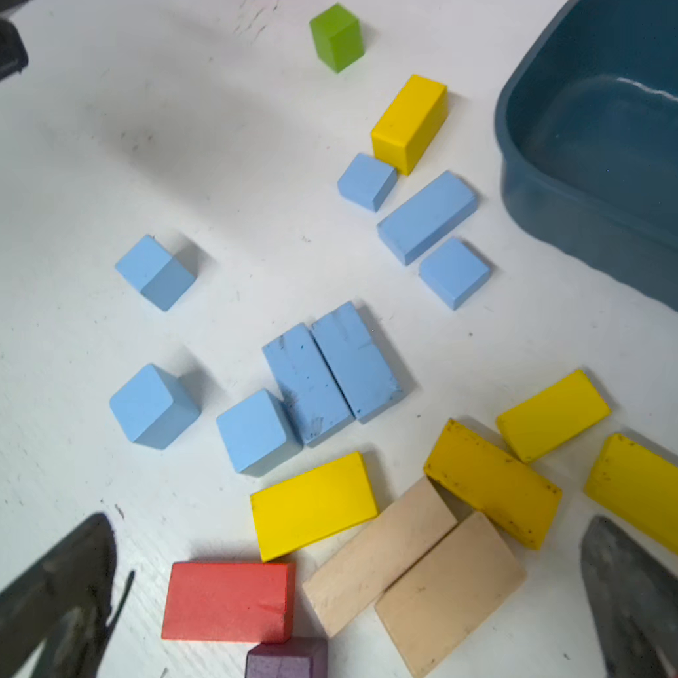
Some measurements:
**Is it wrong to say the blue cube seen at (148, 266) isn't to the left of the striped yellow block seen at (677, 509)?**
Yes.

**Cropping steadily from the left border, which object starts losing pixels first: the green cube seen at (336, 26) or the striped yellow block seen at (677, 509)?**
The green cube.

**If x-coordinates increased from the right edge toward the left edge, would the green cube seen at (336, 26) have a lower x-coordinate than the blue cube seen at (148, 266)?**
Yes.

